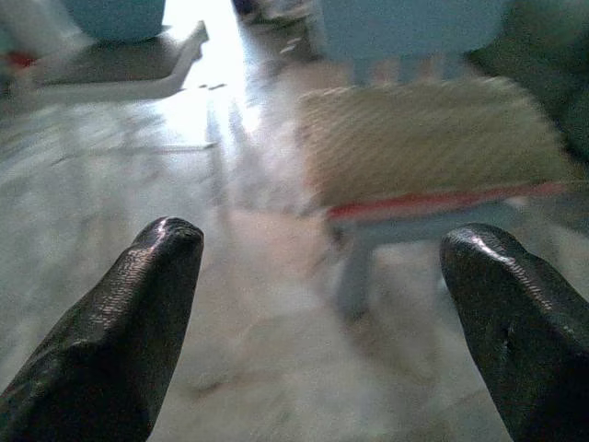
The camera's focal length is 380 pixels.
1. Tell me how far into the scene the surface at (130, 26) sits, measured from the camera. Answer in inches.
~35.1 inches.
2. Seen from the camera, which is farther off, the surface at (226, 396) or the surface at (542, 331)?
The surface at (226, 396).
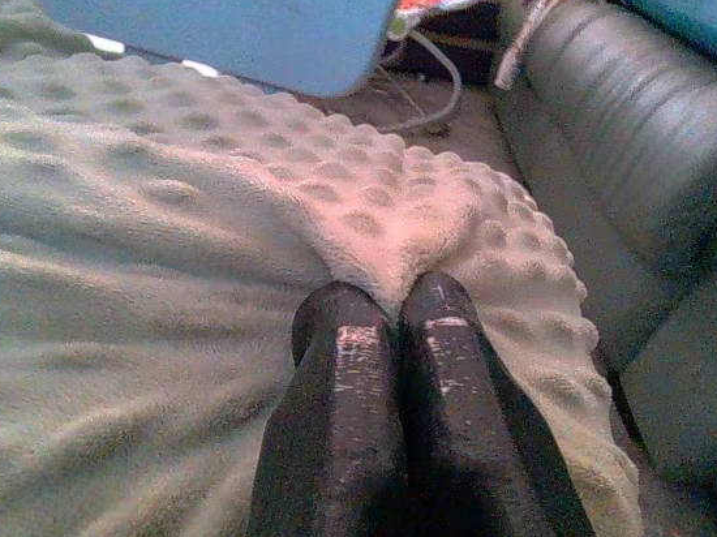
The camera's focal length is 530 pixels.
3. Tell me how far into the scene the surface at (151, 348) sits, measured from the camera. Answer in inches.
~3.8 inches.
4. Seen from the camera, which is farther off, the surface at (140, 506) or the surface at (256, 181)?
The surface at (256, 181).
